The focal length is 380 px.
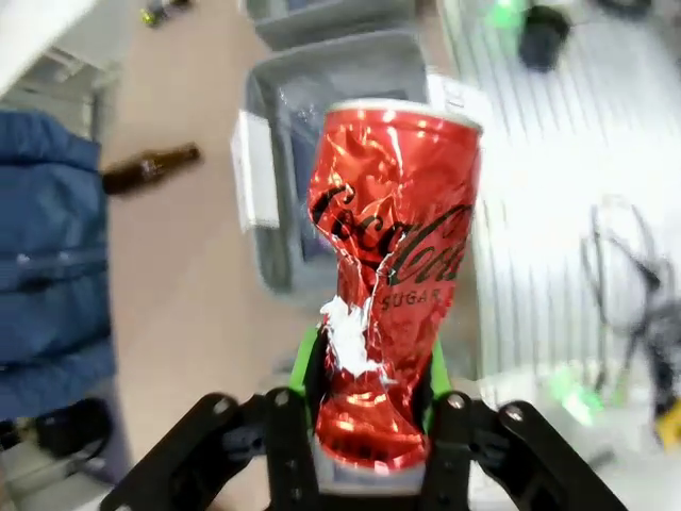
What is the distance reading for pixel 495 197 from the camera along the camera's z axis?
50.7cm

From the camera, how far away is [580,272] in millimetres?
457

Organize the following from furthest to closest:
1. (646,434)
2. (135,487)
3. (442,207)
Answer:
(646,434) > (442,207) > (135,487)

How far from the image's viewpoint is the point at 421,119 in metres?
0.099

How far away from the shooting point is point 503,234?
0.496 metres

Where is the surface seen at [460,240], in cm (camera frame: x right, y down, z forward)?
(3.5, -1.1, 11.7)

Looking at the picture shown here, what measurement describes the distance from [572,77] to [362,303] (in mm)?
600

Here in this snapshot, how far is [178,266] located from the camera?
566mm

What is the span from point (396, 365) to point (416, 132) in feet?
0.239

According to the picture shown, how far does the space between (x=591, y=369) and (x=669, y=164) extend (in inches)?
13.52

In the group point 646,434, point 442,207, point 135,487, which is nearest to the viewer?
point 135,487

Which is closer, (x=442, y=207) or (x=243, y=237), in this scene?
(x=442, y=207)

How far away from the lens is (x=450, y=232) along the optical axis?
11.3 centimetres

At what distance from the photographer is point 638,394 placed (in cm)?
41.4

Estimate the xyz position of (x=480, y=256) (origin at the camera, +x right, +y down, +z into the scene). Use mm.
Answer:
(181, -26, 503)

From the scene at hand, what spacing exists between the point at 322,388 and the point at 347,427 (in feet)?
0.055

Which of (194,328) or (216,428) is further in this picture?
(194,328)

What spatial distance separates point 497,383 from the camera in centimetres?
48.8

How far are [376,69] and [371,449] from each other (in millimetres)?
453

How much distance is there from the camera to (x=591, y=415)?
43.1 cm

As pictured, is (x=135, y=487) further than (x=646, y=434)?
No

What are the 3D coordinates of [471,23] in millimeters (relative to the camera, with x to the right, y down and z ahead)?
(200, -405, 506)

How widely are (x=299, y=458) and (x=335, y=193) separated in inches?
2.92
